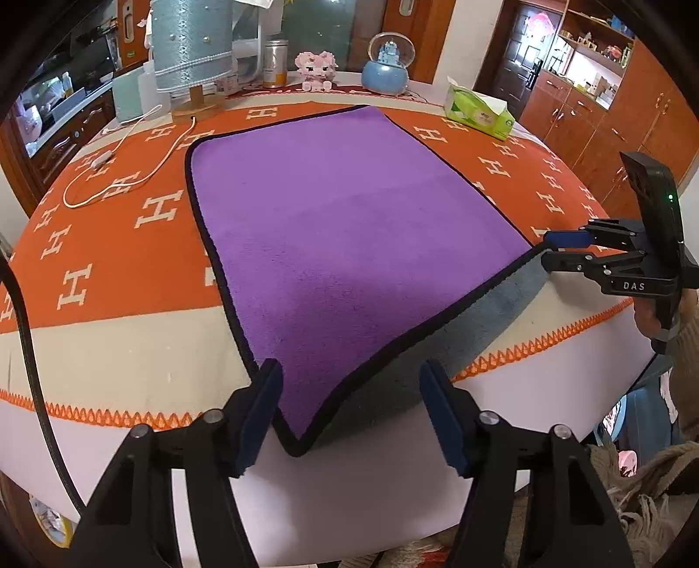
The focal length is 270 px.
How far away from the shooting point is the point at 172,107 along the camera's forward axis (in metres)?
0.329

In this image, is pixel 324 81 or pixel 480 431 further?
pixel 324 81

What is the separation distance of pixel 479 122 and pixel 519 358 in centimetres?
46.2

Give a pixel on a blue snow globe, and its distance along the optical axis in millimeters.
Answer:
(388, 66), 394 millimeters

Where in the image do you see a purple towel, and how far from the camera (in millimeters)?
(345, 227), 209 millimeters

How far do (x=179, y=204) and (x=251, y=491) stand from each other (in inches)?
9.58

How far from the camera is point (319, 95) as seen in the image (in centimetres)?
39.4

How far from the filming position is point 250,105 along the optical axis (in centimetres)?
35.2

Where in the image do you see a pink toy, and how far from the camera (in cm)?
(316, 70), 38.4 cm

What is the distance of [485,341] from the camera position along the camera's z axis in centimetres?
17.4

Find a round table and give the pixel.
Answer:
(131,245)

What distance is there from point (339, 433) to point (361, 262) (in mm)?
116

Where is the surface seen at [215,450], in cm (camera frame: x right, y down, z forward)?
(-3.7, 4.3, 5.9)

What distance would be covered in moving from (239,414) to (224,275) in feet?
0.402

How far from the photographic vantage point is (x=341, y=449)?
0.433 feet

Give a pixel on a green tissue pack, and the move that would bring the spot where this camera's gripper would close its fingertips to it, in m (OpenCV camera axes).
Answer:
[479,112], offset (0.249, -0.384, 0.246)

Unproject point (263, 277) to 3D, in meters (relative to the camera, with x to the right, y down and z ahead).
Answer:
(-0.057, -0.013, 0.176)

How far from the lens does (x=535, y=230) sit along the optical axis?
0.265m

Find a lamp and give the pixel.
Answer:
[192,48]

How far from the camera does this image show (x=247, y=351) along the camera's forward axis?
150 mm

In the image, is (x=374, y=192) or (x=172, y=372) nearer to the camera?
(x=172, y=372)

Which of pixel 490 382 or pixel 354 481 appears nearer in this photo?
pixel 354 481

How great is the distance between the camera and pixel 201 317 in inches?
6.29
